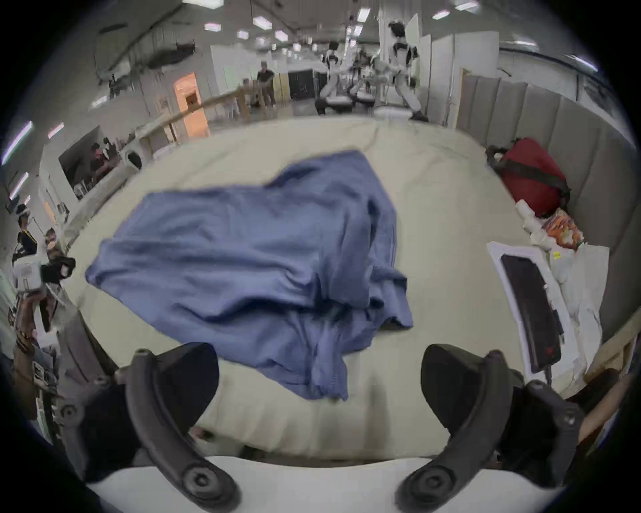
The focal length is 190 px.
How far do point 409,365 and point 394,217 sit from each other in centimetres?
18.1

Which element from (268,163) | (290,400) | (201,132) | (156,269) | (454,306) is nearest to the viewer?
(290,400)

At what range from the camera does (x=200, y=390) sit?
6.1 cm

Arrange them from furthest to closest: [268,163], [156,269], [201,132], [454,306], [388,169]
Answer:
[201,132] > [268,163] > [388,169] > [156,269] > [454,306]

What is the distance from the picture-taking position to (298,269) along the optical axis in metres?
0.165

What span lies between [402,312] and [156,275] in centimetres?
31.9

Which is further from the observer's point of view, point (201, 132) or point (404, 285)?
point (201, 132)

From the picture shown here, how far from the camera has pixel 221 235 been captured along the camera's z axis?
9.26 inches

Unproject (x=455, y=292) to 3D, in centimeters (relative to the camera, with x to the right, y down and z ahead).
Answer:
(14.8, 3.9, 17.1)

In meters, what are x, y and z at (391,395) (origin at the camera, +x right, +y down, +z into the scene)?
(0.058, 0.114, 0.121)

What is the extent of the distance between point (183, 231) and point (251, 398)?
26.6cm

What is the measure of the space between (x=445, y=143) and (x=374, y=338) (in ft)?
2.272

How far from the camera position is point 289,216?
0.247 m

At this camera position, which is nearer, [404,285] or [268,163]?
[404,285]

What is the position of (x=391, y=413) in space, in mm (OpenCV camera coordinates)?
(57, 126, 111)

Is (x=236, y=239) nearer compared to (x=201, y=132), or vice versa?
(x=236, y=239)

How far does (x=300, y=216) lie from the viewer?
0.242 metres

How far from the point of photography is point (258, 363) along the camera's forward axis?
144mm

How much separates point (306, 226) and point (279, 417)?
0.659 ft

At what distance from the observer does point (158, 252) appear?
231mm

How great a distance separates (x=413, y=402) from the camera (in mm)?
113

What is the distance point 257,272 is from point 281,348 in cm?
8.3

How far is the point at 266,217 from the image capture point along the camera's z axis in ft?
0.825
